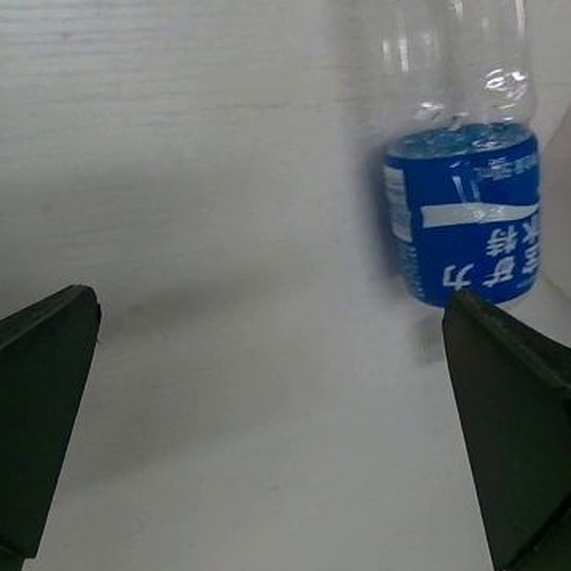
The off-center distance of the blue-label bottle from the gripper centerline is 7.3 cm right.
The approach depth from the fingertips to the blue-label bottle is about 9.8 cm.
